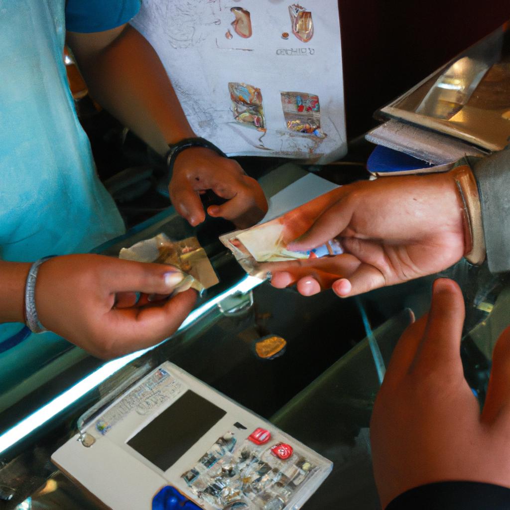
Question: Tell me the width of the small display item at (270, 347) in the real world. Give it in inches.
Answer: 1.0 inches

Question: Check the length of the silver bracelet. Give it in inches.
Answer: 2.2 inches

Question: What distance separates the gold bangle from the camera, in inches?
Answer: 24.5 inches

